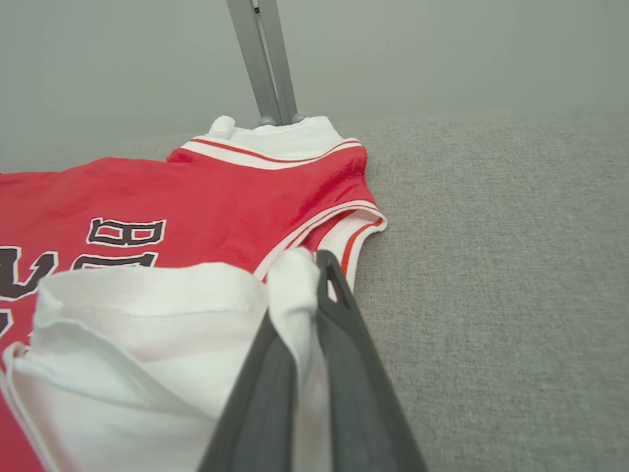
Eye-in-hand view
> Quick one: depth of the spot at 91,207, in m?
0.25 metres
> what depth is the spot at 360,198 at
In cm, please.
21 centimetres
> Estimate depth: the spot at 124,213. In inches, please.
9 inches
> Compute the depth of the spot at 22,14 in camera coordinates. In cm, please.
55 centimetres
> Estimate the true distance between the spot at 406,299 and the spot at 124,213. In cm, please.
21 centimetres
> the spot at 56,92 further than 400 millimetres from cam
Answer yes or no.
Yes
